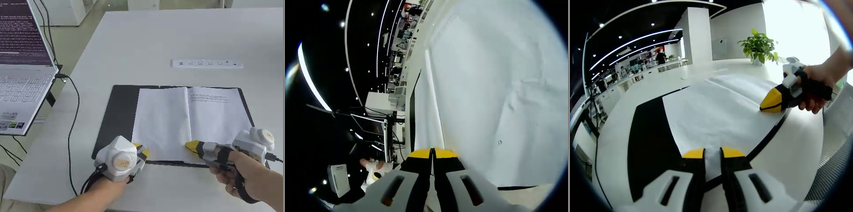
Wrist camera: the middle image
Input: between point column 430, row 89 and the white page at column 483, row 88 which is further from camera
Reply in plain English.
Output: Comparing the white page at column 483, row 88 and point column 430, row 89, the more distant object is point column 430, row 89.
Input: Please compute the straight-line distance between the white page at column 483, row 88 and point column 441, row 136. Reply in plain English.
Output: Between the white page at column 483, row 88 and point column 441, row 136, the distance is 3.2 inches.
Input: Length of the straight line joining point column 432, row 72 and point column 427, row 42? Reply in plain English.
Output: Measured in 3D, the distance from point column 432, row 72 to point column 427, row 42 is 8.5 inches.
